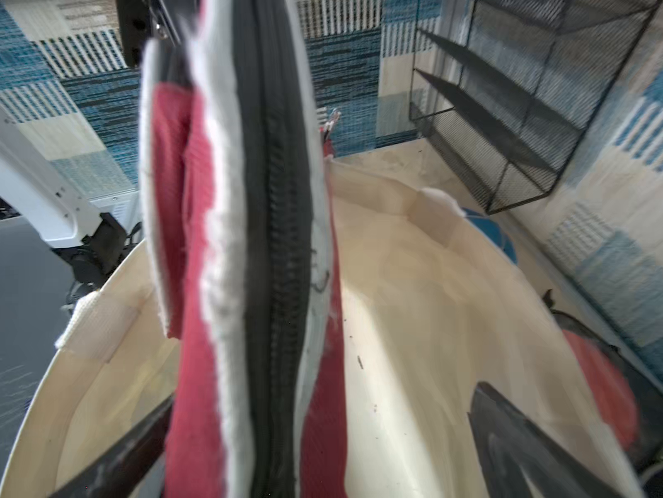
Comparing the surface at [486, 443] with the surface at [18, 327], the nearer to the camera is the surface at [486, 443].
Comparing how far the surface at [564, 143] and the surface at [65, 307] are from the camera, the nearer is the surface at [564, 143].
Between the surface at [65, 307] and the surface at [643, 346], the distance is 96.1 cm.
